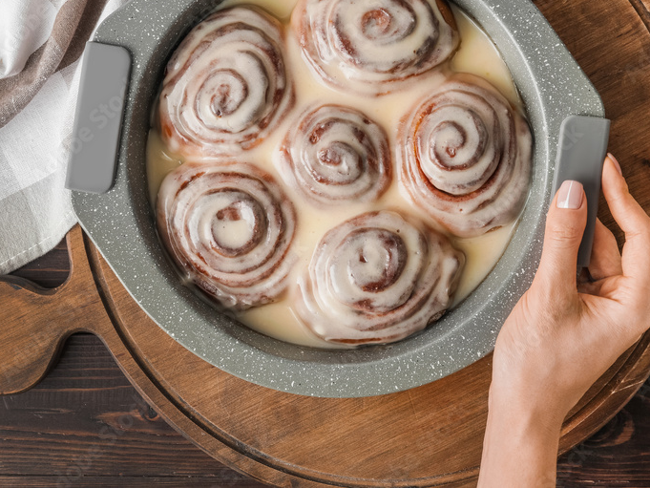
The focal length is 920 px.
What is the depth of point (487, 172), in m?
0.509
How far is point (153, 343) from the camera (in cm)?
57.1
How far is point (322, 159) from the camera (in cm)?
51.2
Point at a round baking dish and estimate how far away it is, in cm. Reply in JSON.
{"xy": [149, 62], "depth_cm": 50.8}
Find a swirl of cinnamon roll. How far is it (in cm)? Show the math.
Location: (371, 28)
Edge pixels: (291, 20), (459, 35)
Apparent size = √((459 - 291)² + (35 - 20)²) = 169 px
Actual size ≈ 9.4 cm
Distance from the camera = focal length × actual size / apparent size = 920 × 9.4 / 169 = 51.2 cm
